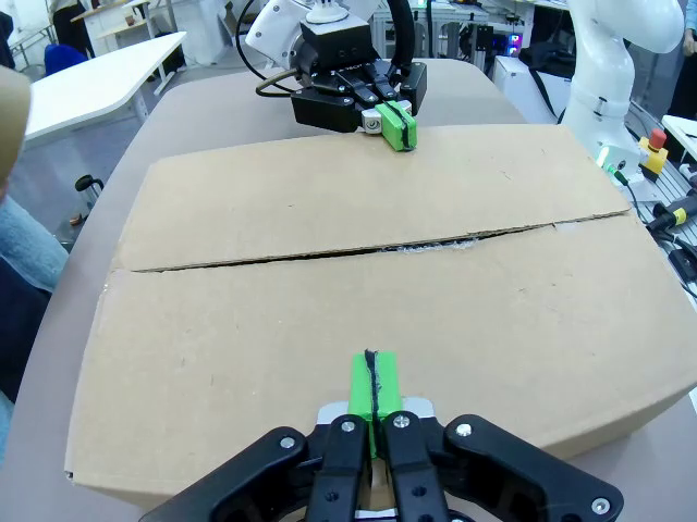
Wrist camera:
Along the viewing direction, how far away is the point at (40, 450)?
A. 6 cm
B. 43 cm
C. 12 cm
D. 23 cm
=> D.
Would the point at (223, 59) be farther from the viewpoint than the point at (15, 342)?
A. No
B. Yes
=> B.
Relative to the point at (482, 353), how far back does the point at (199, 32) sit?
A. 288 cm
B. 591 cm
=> A.
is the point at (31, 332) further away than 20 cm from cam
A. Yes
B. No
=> A.
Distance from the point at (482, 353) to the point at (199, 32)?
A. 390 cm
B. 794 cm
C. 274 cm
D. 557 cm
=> A.
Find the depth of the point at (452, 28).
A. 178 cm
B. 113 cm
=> A.
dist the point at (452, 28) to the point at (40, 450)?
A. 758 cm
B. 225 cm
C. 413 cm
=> B.
